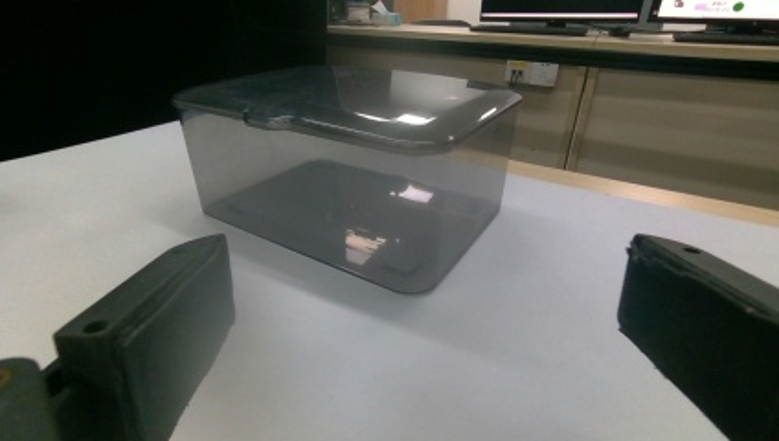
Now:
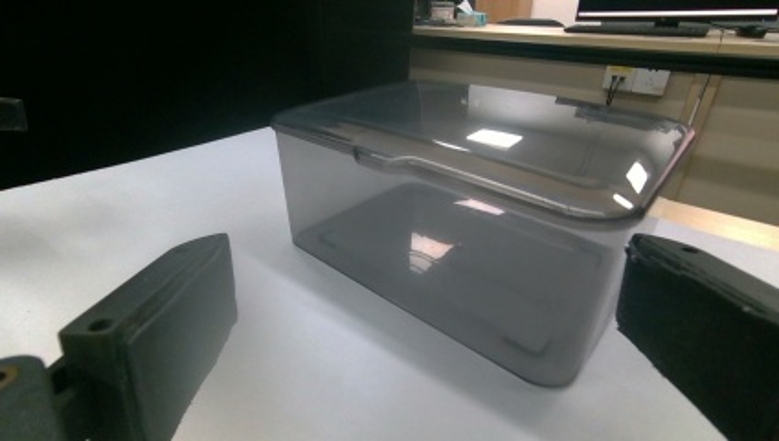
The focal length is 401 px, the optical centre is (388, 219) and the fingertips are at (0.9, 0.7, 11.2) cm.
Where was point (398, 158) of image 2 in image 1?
[279, 117]
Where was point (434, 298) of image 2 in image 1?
[331, 245]
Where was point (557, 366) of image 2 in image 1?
[422, 279]
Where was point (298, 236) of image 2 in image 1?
[209, 206]
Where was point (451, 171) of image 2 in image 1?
[322, 125]
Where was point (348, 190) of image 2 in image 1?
[251, 158]
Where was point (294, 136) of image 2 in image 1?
[194, 110]
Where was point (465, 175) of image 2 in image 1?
[334, 127]
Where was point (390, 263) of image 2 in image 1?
[294, 222]
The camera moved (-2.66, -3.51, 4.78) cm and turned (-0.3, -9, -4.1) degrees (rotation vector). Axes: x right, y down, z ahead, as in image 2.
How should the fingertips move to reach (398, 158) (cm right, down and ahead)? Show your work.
In image 1: (279, 117)
Lens distortion: small
Corrected for the turn = (279, 117) rotated by (0.3, 9, 4.1) degrees = (352, 113)
Disparity in x = 352 − 398 = -46 px
Pixels from centre = 352 − 388 = -36 px
Depth = (focal length × move right − pixels from centre × move ahead) / disparity = (401 × (-2.66) − (-36) × 4.78) / (-46) = (-1066.66 − (-172.08)) / (-46) = -894.58 / (-46) = 19.4 cm
Right of the camera = (x − centre x) × depth / focal length = (398 − 388) × 19.4 / 401 = 0.5 cm
Down from the camera = (y − centre y) × depth / focal length = (158 − 219) × 19.4 / 401 = -3.0 cm
Offset = (right, down, depth) − fingertips = (0.5, -3.0, 19.4) − (0.9, 0.7, 11.2) = (-0.4, -3.7, 8.2) cm
Between the fingers? no
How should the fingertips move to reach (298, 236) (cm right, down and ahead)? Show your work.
In image 1: (209, 206)
Lens distortion: small
Corrected for the turn = (209, 206) rotated by (0.3, 9, 4.1) degrees = (281, 195)
Disparity in y = 195 − 236 = -41 px
Pixels from centre = 195 − 219 = -24 px
Depth = (focal length × move down − pixels from centre × move ahead) / disparity = (401 × (-3.51) − (-24) × 4.78) / (-41) = (-1407.51 − (-114.72)) / (-41) = -1292.79 / (-41) = 31.5 cm
Right of the camera = (x − centre x) × depth / focal length = (298 − 388) × 31.5 / 401 = -7.1 cm
Down from the camera = (y − centre y) × depth / focal length = (236 − 219) × 31.5 / 401 = 1.3 cm
Offset = (right, down, depth) − fingertips = (-7.1, 1.3, 31.5) − (0.9, 0.7, 11.2) = (-8.0, 0.6, 20.3) cm
Between the fingers? no
